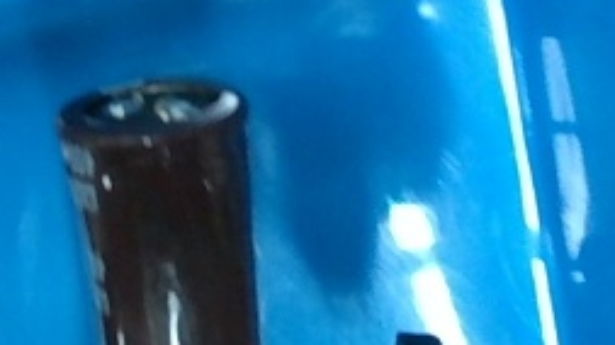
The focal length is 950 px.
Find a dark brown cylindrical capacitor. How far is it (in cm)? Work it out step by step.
Position in the image: (151, 149)
Opposite edges: (96, 295), (253, 284)
Size in the image = √((253 − 96)² + (295 − 284)²) = 157 px
Physical size ≈ 2.4 cm
Depth = focal length × physical size ÷ size in the image = 950 × 2.4 ÷ 157 = 14.5 cm
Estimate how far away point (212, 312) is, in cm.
14.2
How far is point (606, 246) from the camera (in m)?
0.155
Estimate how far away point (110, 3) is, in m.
0.153
